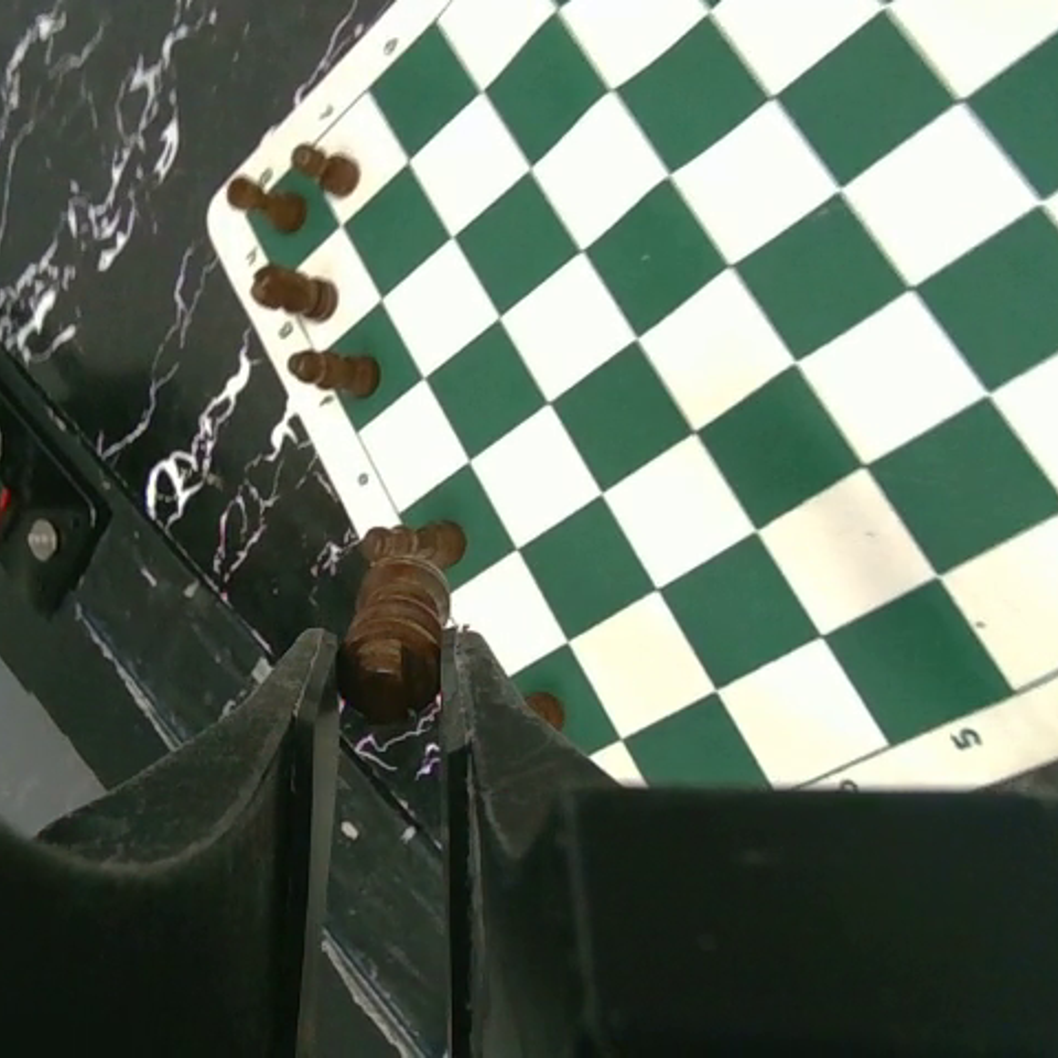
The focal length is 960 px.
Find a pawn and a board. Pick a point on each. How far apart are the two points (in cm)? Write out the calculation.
Pawn: pixel (325, 166), depth ≈ 35.6 cm
Board: pixel (856, 292), depth ≈ 27.8 cm
Offset across the image ≈ 17.8 cm
Depth offset = 35.6 - 27.8 = 7.8 cm
Straight-line distance = √(offset across the image² + depth offset²) = √(17.8² + 7.8²) = 19.4 cm
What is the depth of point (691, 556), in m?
0.30
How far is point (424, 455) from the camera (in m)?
0.36
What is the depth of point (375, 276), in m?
0.37
